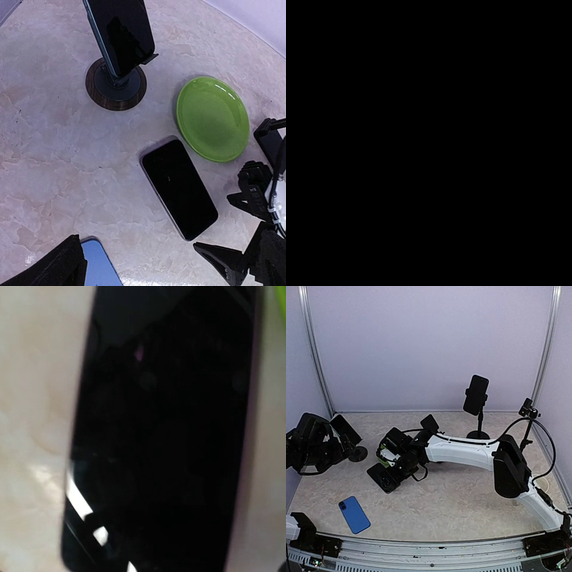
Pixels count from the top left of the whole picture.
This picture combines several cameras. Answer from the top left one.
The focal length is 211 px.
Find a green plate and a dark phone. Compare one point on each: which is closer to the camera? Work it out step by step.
Green plate: pixel (212, 119), depth: about 35.4 cm
Dark phone: pixel (121, 36), depth: about 20.3 cm
Depths: 20.3 < 35.4
Answer: dark phone
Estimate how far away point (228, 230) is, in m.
0.329
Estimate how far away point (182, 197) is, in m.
0.301
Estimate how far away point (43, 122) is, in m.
0.249
